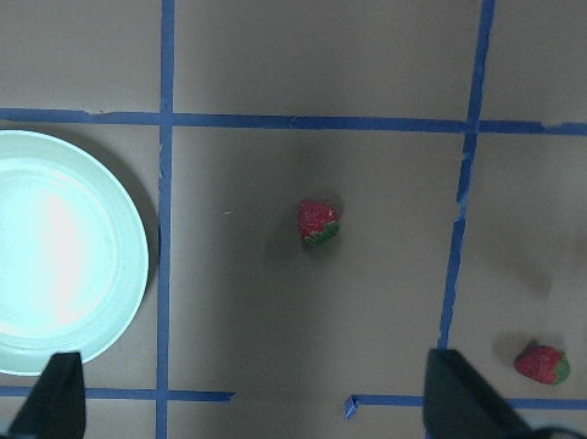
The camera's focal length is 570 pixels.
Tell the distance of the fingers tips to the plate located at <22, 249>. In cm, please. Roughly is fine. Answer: 35
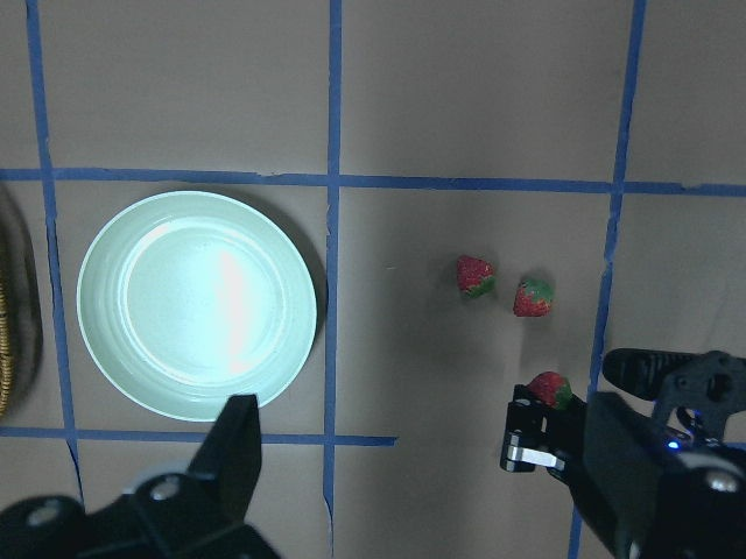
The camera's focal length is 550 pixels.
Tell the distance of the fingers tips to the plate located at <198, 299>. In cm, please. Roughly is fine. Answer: 36
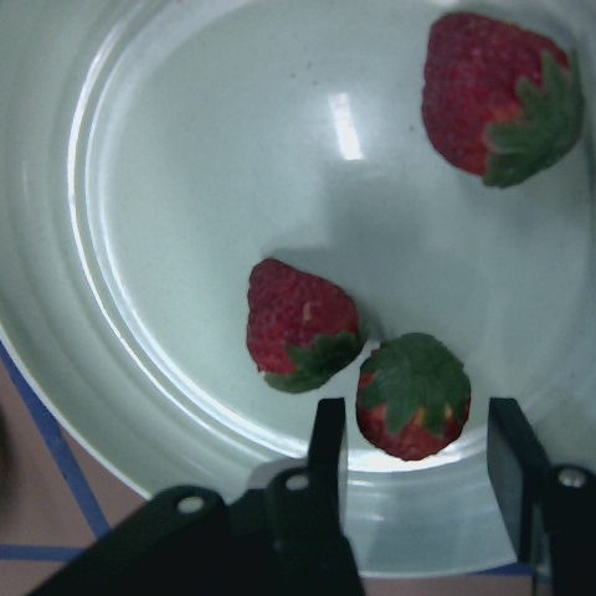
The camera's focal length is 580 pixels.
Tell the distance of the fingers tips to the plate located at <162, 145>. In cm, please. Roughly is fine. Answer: 11
